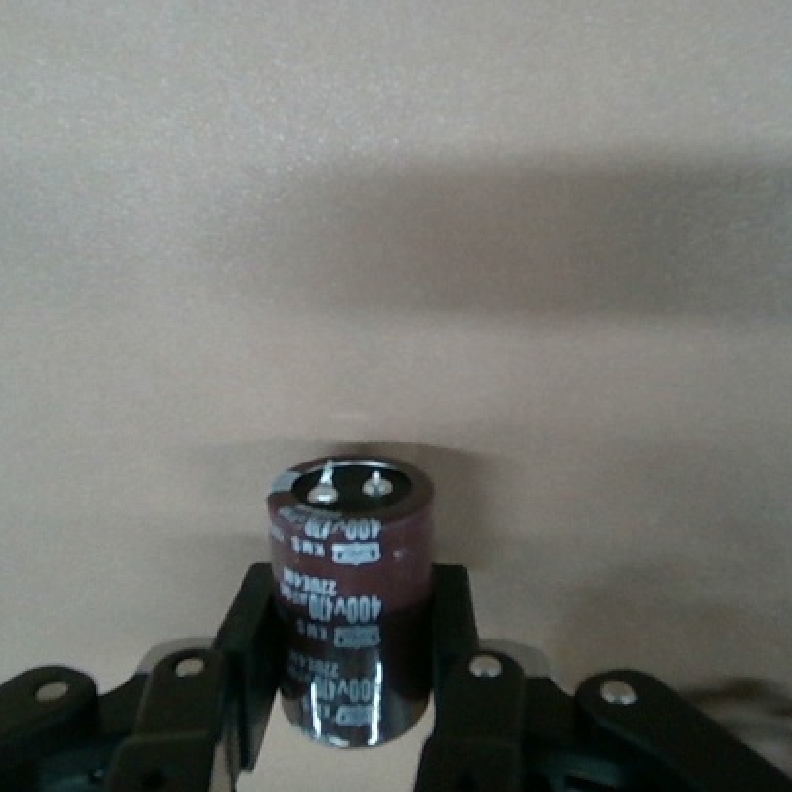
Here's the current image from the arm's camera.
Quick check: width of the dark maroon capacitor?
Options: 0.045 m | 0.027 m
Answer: 0.027 m
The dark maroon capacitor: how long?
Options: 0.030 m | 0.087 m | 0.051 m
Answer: 0.051 m
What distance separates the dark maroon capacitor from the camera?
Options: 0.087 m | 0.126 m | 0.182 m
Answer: 0.126 m
